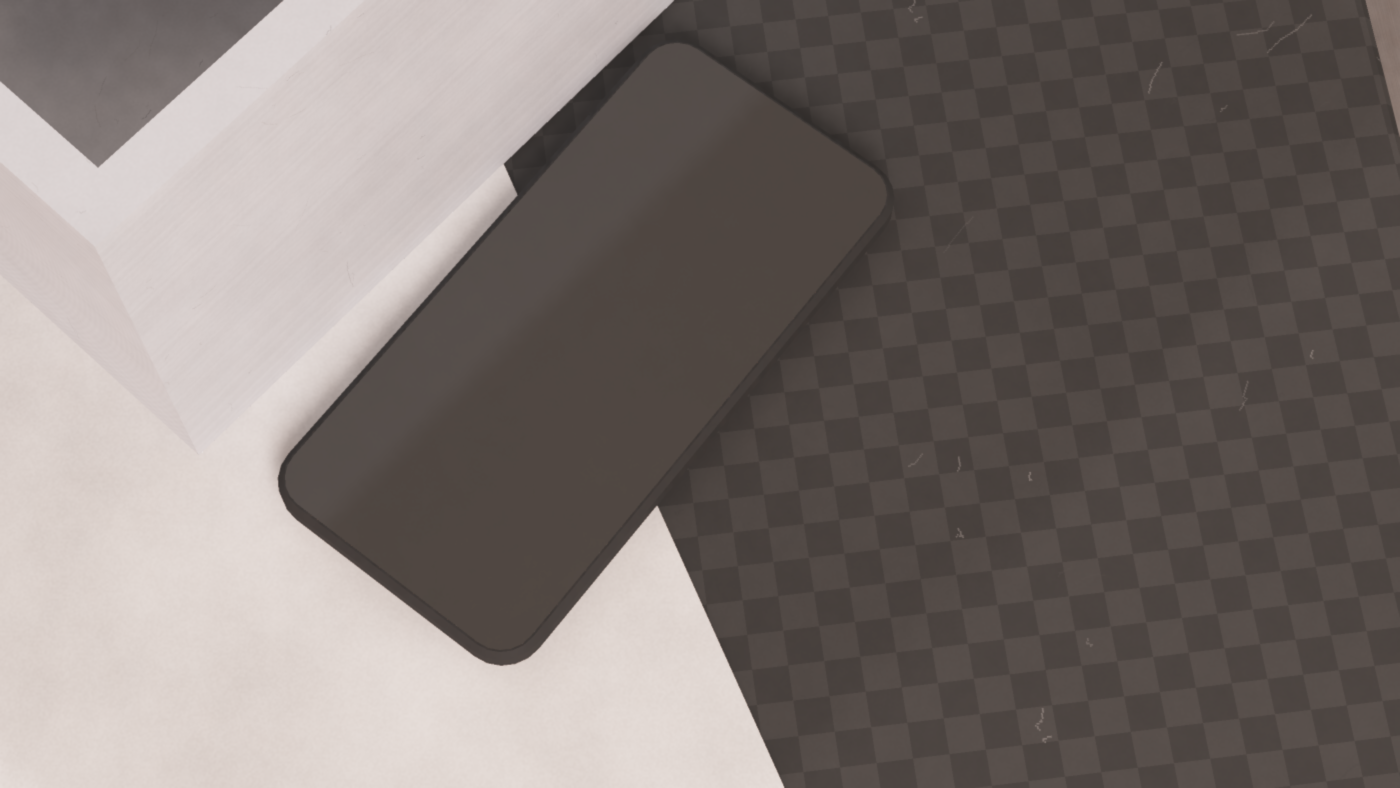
**Question:** I'd like to know which is nearer the camera: point column 241, row 20 or point column 292, row 53.
**Answer:** Point column 292, row 53.

**Question:** Please report the distance between the lens and the phone at pixel column 585, row 350. Measure in centimetres. A rough figure will do. Say it as you would aloud.
**Answer:** Sixty-three centimetres.

**Question:** Where along the depth axis is point column 710, row 96, counting from the camera? Measure in centimetres. A rough figure will do. Say it as you would aloud.
**Answer:** Sixty-six centimetres.

**Question:** closer one? point column 267, row 73 / point column 659, row 445
**Answer:** Point column 267, row 73.

**Question:** Find the real distance, not the image one, between the phone at pixel column 585, row 350 and point column 659, row 445. Measure in centimetres. A rough figure will do. Say it as you would aloud.
**Answer:** Three centimetres.

**Question:** At what distance from the camera does point column 269, row 323 appear? Measure in centimetres. A rough figure will do. Say it as you would aloud.
**Answer:** Sixty-one centimetres.

**Question:** Estimate the true distance between point column 241, row 20 and point column 349, row 80. Measure in centimetres. A rough figure will do. Say it as you would aloud.
**Answer:** Twelve centimetres.

**Question:** What's the depth to point column 349, row 80? Measure in centimetres. A rough figure will do. Say it as you would aloud.
**Answer:** Fifty-six centimetres.

